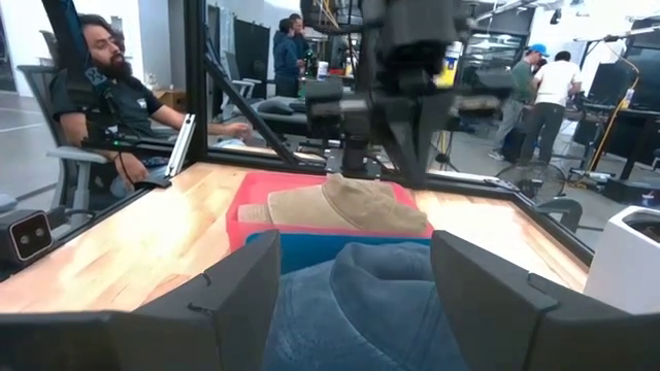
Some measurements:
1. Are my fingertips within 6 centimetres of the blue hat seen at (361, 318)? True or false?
False.
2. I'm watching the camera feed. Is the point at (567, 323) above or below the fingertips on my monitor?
Below.
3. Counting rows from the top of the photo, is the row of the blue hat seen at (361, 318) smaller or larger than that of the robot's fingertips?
Larger.
